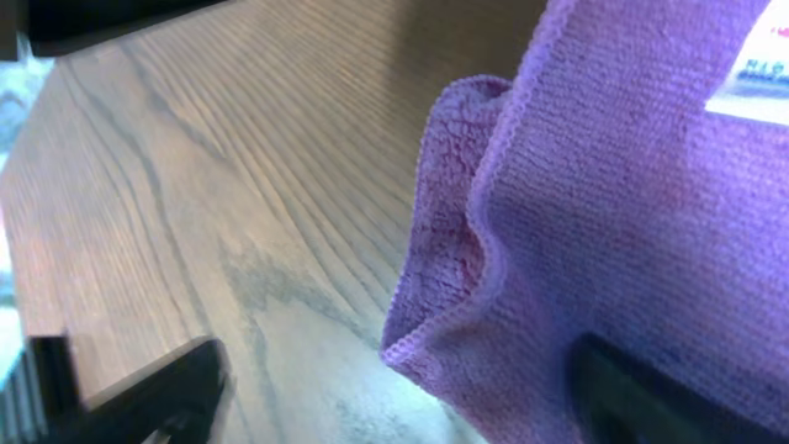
1. Which is closer to the gripper's jaws: the cloth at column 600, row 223, or the small white tag? Use a full sentence.
If you compare the cloth and the small white tag, the one nearest the gripper jaws is the cloth.
